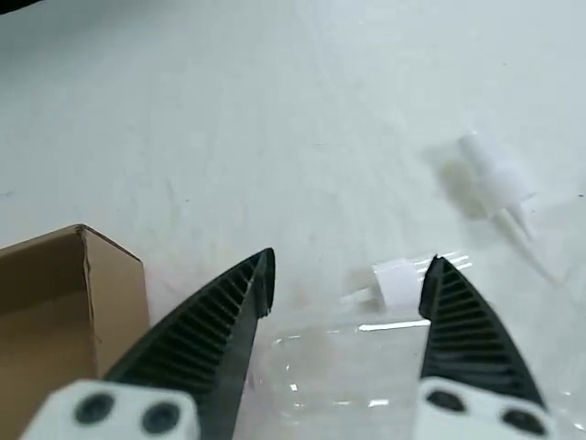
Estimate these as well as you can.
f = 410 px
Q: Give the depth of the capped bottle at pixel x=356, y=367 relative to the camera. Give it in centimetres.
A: 18.9 cm.
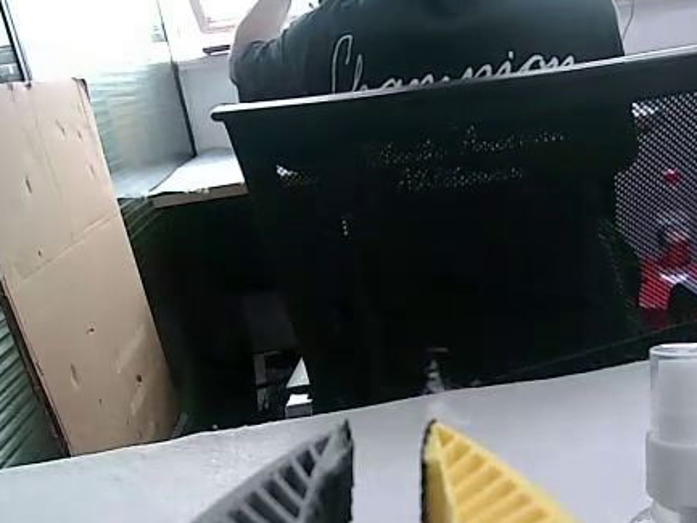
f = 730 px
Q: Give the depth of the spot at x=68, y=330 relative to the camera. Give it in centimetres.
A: 105.8 cm.
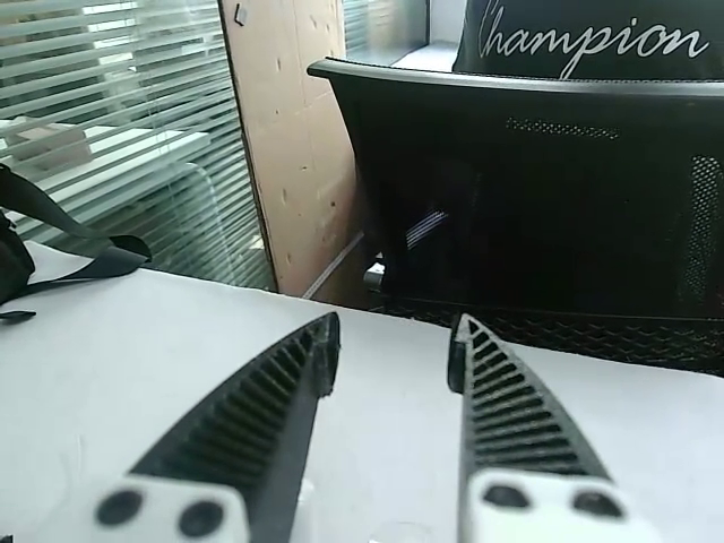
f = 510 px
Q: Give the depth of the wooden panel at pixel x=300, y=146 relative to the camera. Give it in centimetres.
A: 119.6 cm.
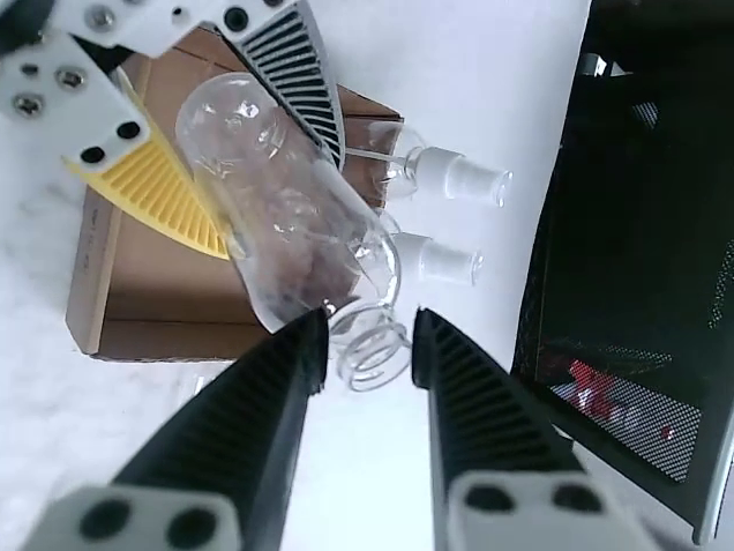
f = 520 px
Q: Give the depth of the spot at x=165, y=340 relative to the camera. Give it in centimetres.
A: 29.1 cm.
